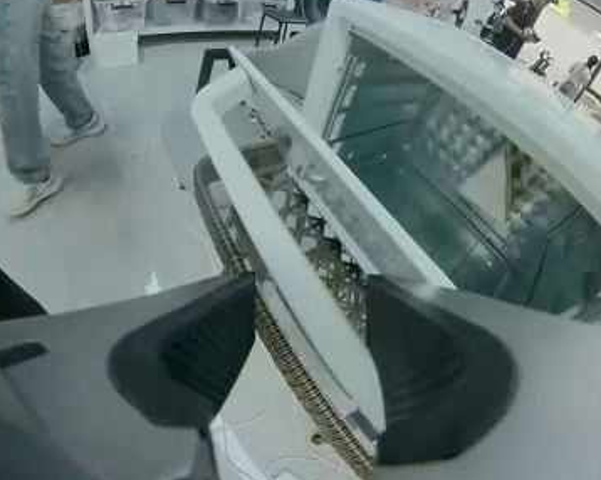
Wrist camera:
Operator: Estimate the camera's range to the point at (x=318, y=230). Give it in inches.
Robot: 14.7 inches
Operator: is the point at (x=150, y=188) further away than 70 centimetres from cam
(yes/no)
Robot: Yes
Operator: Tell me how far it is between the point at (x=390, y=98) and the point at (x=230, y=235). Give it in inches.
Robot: 11.5 inches
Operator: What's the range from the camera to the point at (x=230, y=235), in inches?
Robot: 13.1 inches
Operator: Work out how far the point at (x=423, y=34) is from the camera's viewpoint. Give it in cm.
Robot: 13.4 centimetres
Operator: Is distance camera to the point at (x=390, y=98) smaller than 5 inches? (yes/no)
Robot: No
